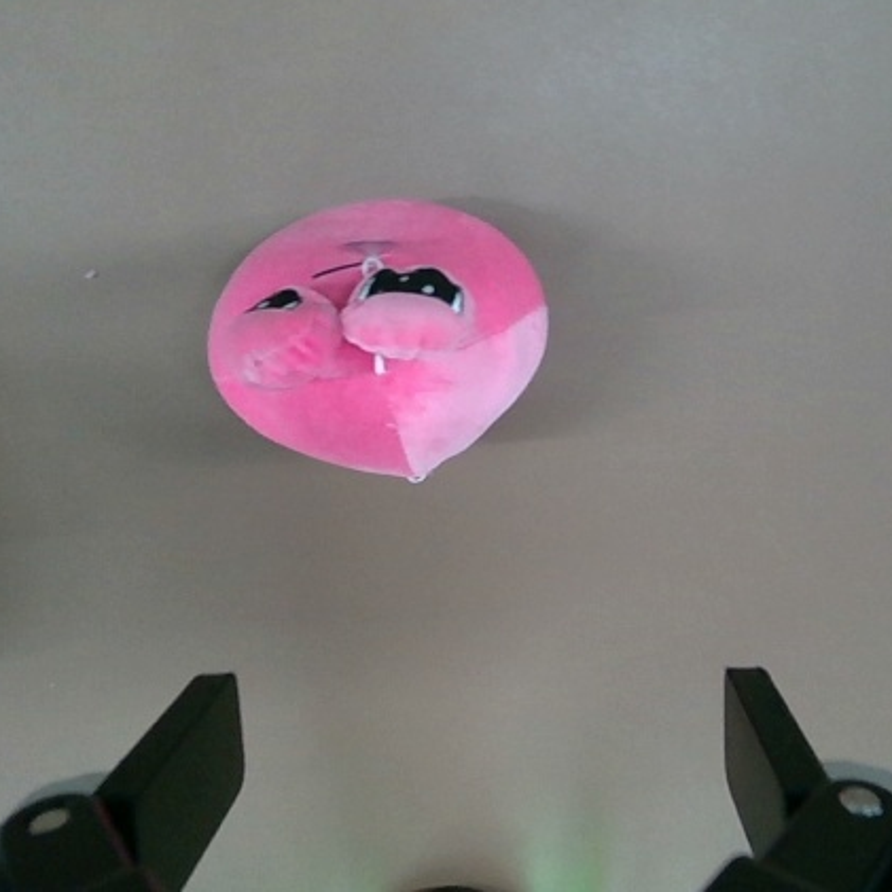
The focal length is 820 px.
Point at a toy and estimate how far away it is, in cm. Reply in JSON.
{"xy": [380, 329], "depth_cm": 35.2}
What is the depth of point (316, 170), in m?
0.511
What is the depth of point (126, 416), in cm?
55.3
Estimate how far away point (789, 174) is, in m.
0.521
